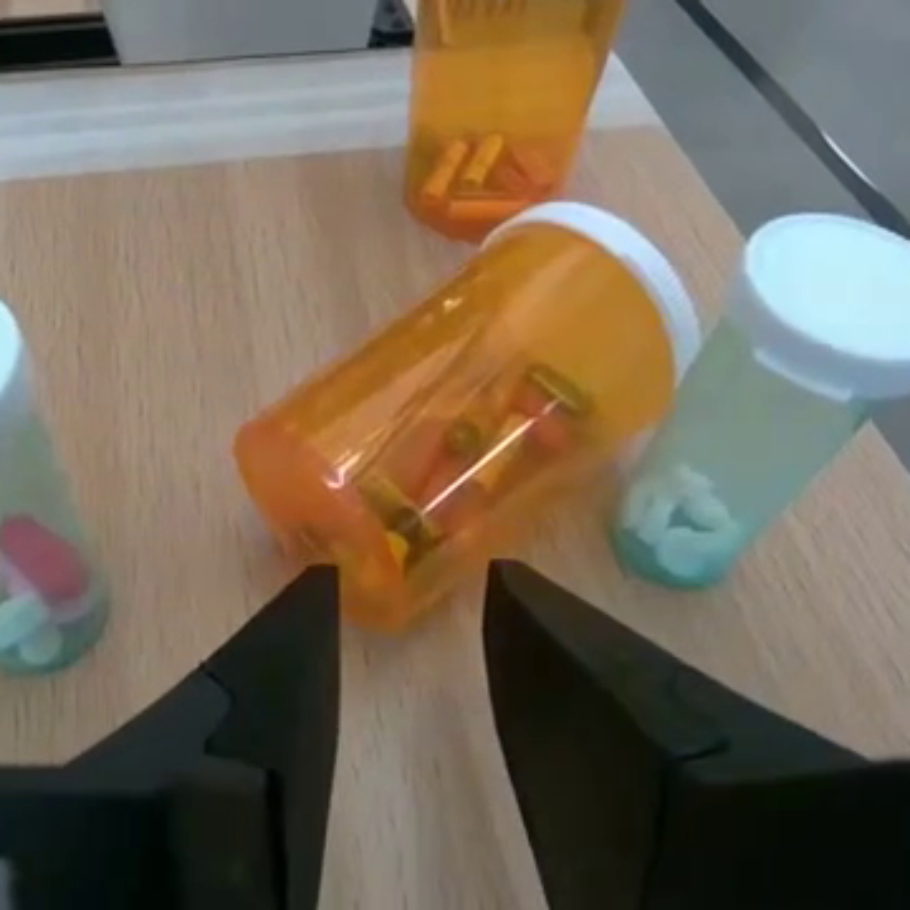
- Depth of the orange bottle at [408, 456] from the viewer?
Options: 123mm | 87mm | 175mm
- 123mm
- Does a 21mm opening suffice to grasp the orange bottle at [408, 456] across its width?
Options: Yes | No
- No
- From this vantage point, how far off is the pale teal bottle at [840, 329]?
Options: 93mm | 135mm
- 93mm
